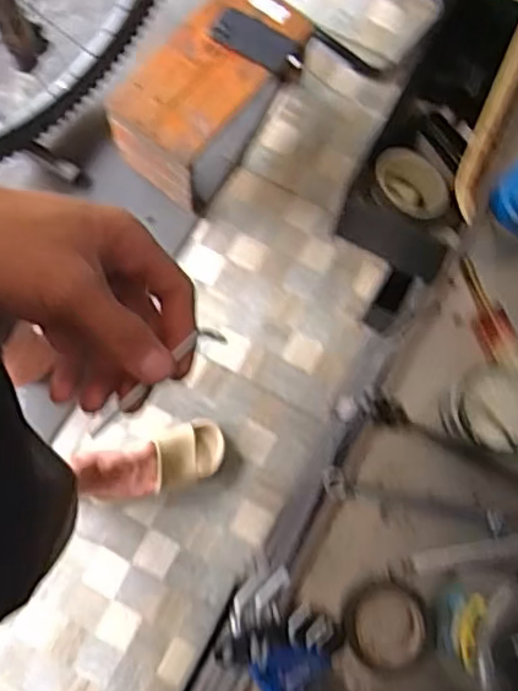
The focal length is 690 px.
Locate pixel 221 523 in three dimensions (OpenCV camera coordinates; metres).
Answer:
(-0.073, 0.338, 1.358)

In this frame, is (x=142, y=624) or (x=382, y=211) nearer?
(x=382, y=211)

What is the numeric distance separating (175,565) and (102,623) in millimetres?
166

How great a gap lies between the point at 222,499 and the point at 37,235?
1113mm

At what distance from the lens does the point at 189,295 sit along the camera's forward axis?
14.67 inches

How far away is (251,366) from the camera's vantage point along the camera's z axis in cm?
143.5

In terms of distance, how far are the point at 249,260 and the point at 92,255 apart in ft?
3.813

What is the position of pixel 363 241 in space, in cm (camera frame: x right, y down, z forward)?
(12.4, -12.4, 81.7)

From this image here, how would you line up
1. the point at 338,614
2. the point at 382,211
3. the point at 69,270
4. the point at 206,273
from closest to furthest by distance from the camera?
1. the point at 69,270
2. the point at 338,614
3. the point at 382,211
4. the point at 206,273

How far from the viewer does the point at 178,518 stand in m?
1.366

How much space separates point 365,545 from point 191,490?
91.7cm

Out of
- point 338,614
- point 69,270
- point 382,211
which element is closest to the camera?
point 69,270

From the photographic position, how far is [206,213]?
1.490 meters

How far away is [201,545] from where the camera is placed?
4.461 ft

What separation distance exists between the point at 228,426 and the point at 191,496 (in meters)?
0.151

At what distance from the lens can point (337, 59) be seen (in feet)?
5.003

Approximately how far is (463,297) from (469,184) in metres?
0.168

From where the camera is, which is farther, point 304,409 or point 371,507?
point 304,409

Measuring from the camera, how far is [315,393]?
140.9 cm

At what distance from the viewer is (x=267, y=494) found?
4.486 feet

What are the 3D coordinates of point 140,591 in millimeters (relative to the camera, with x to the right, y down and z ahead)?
(-224, 460, 1350)

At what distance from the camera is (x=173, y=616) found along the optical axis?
52.69 inches

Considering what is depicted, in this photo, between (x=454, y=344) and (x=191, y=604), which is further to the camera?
(x=191, y=604)
